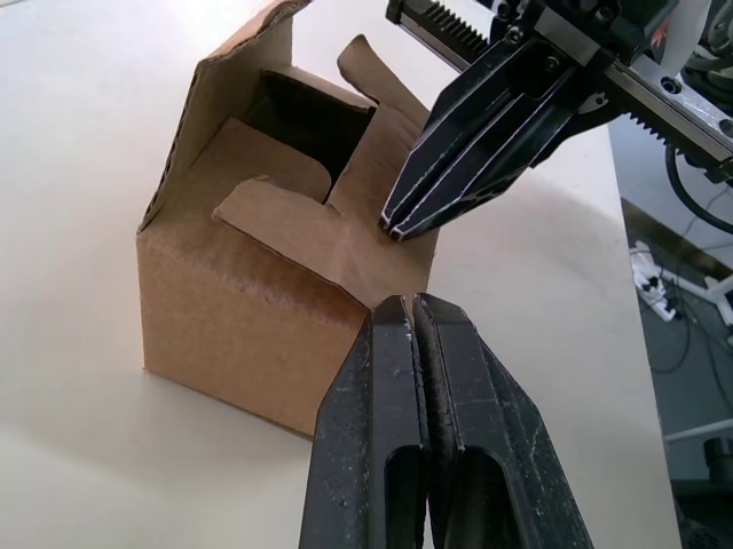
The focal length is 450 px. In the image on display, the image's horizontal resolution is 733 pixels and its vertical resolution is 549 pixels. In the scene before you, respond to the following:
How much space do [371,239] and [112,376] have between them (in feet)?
0.314

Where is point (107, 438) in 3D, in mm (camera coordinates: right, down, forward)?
(-76, 48, 130)

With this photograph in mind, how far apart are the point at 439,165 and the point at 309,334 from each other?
5.4 cm

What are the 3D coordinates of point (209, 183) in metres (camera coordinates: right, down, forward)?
(-0.040, -0.023, 0.112)

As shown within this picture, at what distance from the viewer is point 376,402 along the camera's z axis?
0.061 meters

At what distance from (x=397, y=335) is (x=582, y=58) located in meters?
0.112

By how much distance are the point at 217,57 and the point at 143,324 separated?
73 millimetres

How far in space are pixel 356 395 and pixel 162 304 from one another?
0.071 metres

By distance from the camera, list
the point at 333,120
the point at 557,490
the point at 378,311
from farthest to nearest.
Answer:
the point at 333,120 → the point at 378,311 → the point at 557,490

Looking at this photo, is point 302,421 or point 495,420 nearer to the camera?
point 495,420

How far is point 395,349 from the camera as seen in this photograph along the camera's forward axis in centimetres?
7.1

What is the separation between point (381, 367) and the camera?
67mm

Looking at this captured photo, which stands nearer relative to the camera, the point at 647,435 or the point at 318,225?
the point at 318,225

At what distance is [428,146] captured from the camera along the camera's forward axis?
0.118 meters

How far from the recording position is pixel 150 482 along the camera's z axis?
0.420 ft

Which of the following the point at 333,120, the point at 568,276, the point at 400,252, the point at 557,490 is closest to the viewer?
the point at 557,490

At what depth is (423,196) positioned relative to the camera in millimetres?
114

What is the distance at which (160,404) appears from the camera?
0.465 ft

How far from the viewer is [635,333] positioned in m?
0.263

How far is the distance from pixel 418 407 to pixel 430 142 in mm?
79

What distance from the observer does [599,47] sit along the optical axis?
0.424 ft

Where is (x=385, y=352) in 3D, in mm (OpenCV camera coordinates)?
(3, 12, 70)

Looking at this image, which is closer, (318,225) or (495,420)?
(495,420)
